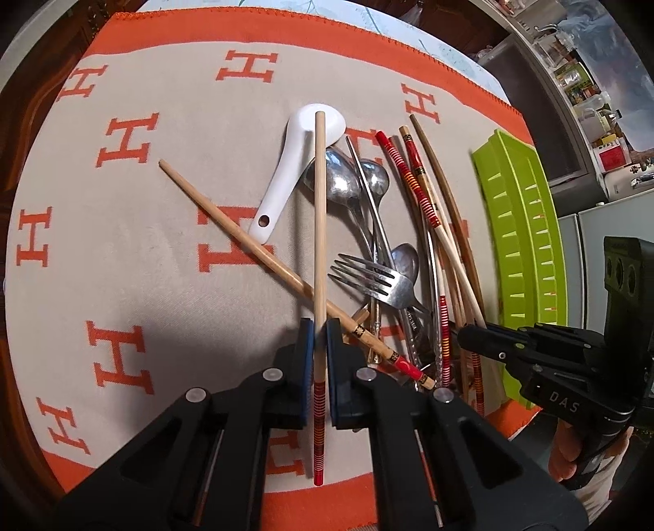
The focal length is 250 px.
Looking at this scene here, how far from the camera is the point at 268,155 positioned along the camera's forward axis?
0.158 metres

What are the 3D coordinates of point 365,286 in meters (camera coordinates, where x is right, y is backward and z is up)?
(0.028, -0.156, -0.019)

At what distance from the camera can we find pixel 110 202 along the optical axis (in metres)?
0.120

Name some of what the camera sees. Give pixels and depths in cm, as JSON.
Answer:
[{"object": "white ceramic spoon", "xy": [294, 163], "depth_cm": 14.8}]

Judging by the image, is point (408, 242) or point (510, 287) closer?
point (408, 242)

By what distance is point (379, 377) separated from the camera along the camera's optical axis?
0.076 meters

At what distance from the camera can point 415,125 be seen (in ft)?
0.668

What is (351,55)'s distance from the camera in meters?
0.199

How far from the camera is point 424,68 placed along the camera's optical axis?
0.234 meters

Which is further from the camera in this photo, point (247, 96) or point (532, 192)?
point (532, 192)

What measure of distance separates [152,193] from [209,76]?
0.110 m

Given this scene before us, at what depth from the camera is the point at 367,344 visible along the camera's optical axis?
0.144 m

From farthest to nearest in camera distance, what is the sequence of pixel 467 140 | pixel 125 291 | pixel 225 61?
pixel 467 140, pixel 225 61, pixel 125 291

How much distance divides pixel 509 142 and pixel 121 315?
39.0 centimetres

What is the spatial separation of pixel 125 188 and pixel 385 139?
19.6 cm

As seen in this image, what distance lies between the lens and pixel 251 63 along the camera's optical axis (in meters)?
0.164

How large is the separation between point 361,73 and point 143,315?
0.271m

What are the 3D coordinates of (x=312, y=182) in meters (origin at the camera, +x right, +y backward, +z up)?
(-0.005, -0.156, 0.047)
